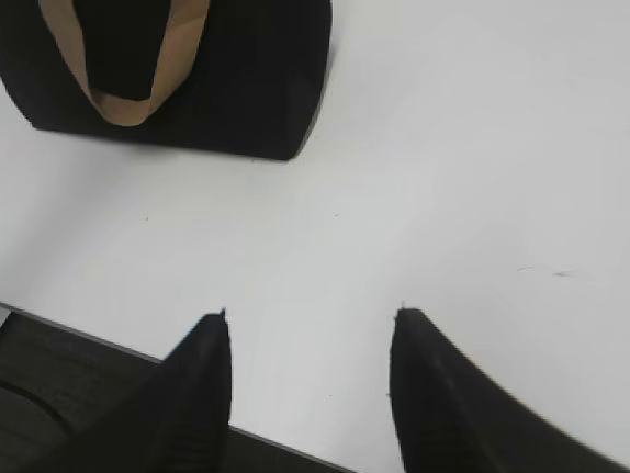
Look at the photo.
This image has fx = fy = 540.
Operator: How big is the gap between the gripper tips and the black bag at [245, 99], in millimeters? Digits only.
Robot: 320
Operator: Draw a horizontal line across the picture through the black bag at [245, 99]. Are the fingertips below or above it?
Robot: below
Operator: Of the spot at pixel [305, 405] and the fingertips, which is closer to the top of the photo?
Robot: the fingertips
